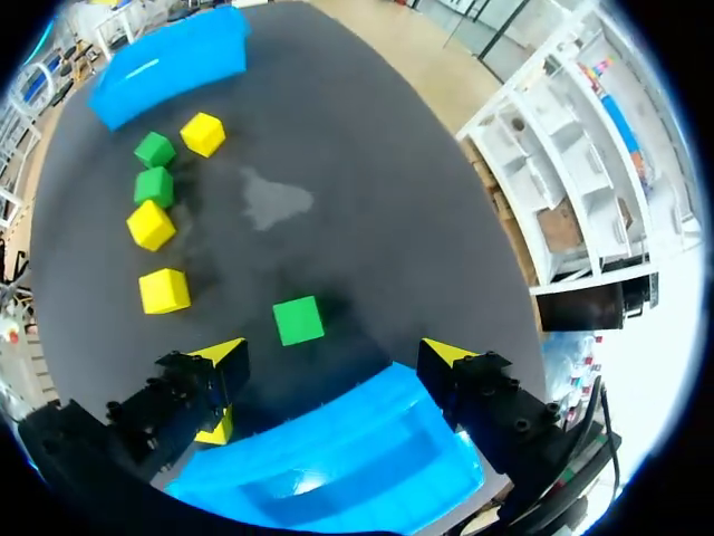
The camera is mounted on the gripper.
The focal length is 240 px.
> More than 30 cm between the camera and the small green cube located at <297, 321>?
no
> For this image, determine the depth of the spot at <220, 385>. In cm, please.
I'd say 6.8 cm.
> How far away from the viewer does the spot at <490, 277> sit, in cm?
Roughly 21.7 cm.
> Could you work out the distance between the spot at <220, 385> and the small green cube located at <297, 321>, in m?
Around 0.084 m.
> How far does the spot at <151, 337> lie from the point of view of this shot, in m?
0.151 m from the camera.
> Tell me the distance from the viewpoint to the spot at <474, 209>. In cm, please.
Somewhere near 22.9 cm.
